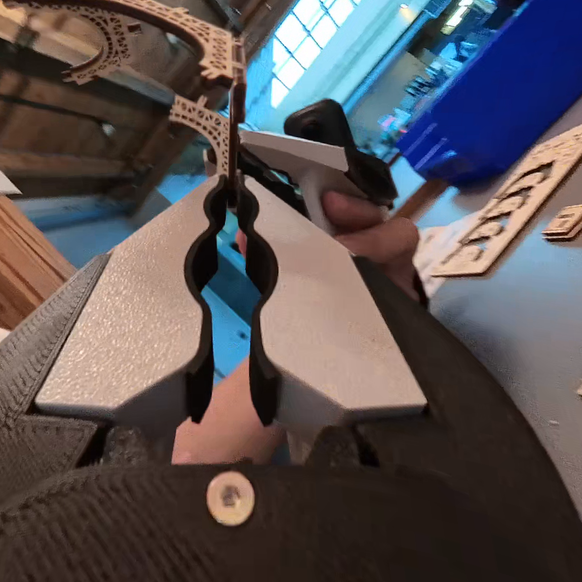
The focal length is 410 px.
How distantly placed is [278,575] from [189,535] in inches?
0.41

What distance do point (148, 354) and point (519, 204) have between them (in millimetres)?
349

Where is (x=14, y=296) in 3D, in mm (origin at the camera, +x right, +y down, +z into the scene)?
(-581, 8, 792)

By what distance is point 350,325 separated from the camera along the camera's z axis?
8.2cm

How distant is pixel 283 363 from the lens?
7.4cm

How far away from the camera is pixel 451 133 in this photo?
1.444ft

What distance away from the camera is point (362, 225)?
0.205 m

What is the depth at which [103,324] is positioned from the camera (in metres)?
0.075

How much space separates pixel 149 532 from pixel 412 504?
0.031 metres

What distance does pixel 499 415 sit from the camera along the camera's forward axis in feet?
0.241

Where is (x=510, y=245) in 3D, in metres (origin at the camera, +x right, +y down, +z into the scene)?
(0.151, -0.038, 0.315)

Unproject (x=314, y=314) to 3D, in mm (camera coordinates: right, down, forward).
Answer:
(4, 3, 83)

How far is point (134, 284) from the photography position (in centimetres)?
8.3

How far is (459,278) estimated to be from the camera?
0.347 m

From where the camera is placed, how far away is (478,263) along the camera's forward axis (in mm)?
327
